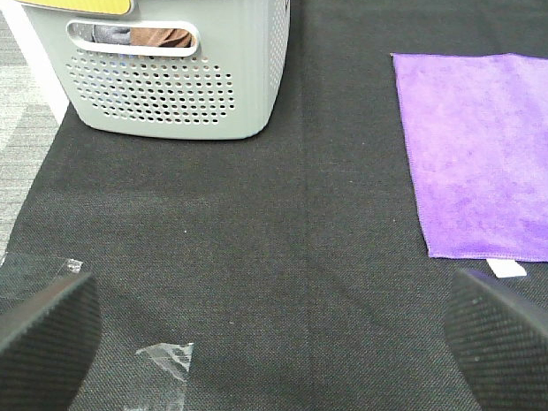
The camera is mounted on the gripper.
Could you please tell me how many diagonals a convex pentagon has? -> A convex pentagon has five diagonals.
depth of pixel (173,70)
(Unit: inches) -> 16.3
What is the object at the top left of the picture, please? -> A grey plastic basket
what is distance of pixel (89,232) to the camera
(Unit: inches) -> 16.9
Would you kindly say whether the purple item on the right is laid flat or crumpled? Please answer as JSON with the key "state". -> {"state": "laid flat"}
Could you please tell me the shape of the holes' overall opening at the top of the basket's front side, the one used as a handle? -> A rounded rectangle
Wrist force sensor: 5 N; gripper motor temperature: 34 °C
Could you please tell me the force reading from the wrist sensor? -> The wrist force sensor reads 5 N.
